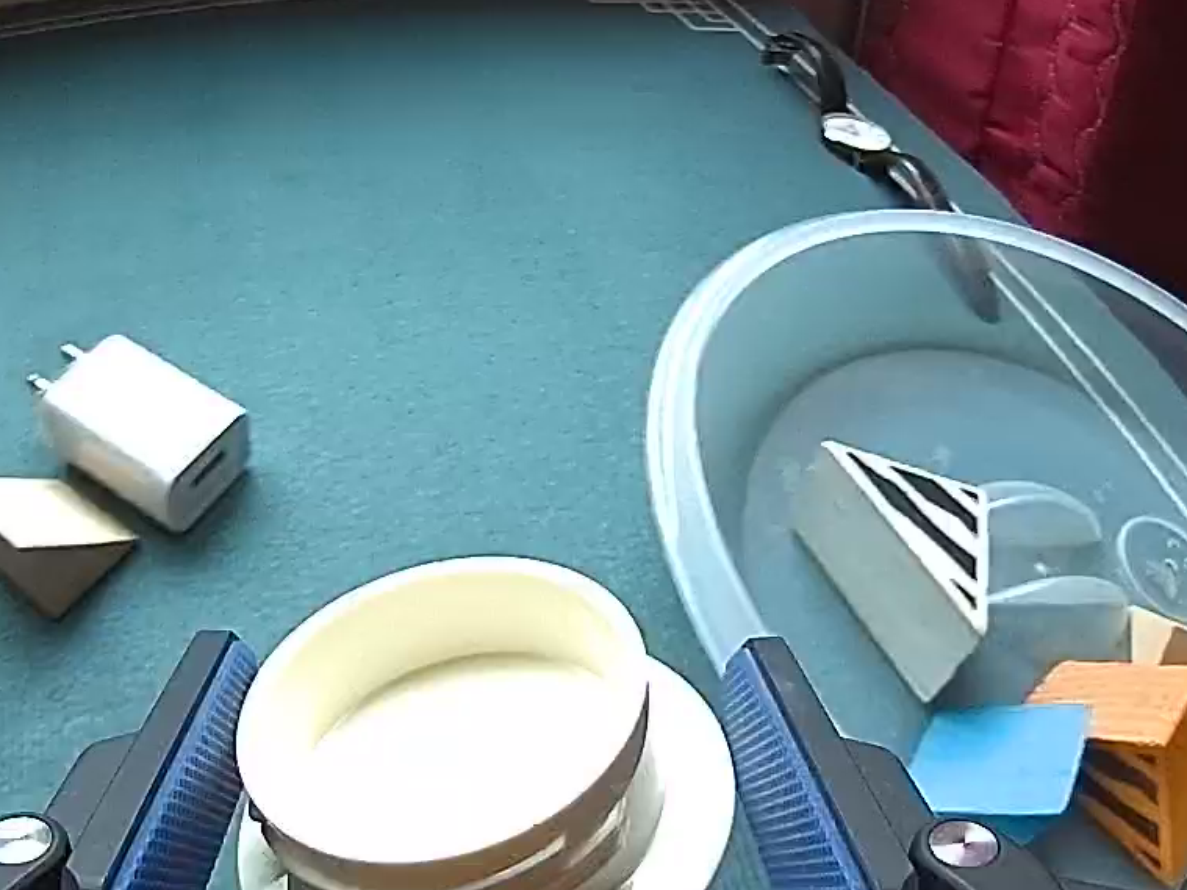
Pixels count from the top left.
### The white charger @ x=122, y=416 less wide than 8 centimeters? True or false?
true

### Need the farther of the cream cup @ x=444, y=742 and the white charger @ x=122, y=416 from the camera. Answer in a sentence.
That would be the white charger.

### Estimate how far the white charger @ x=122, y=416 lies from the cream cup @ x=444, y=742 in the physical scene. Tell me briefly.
Looks like 13.0 centimeters.

